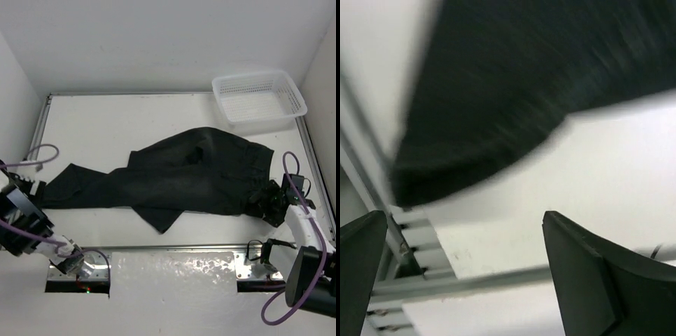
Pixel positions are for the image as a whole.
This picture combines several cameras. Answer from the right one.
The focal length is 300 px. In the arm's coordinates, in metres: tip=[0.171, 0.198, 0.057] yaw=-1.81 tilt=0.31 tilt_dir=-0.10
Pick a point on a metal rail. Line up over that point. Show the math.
Metal rail: pixel (479, 283)
Going straight down, the gripper lands at: (466, 182)
Offset right in the image: about 0.008 m
Offset up in the image: about -0.129 m
Image right, in the arm's axes = (cos(yaw), sin(yaw)) = (cos(-1.81), sin(-1.81)) = (-0.237, -0.972)
Image up, in the arm's axes = (-sin(yaw), cos(yaw)) = (0.972, -0.237)
Move = offset right * image right + offset up * image up = 0.008 * (-0.237, -0.972) + (-0.129) * (0.972, -0.237) = (-0.127, 0.023) m
Target = tip + move = (0.171, 0.198) + (-0.127, 0.023) = (0.044, 0.221) m
Distance to move = sqrt((-0.127)^2 + 0.023^2) = 0.129 m
Already lined up (within 0.02 m)? 0.129 >= 0.02, so no
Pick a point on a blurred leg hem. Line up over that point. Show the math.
Blurred leg hem: pixel (534, 83)
Going straight down, the gripper lands at: (466, 182)
Offset right in the image: about 0.038 m
Offset up in the image: about 0.052 m
Image right, in the arm's axes = (cos(yaw), sin(yaw)) = (cos(-1.81), sin(-1.81)) = (-0.237, -0.972)
Image up, in the arm's axes = (-sin(yaw), cos(yaw)) = (0.972, -0.237)
Move = offset right * image right + offset up * image up = 0.038 * (-0.237, -0.972) + 0.052 * (0.972, -0.237) = (0.042, -0.049) m
Target = tip + move = (0.171, 0.198) + (0.042, -0.049) = (0.213, 0.149) m
Distance to move = sqrt(0.042^2 + (-0.049)^2) = 0.065 m
Already lined up (within 0.02 m)? 0.065 >= 0.02, so no
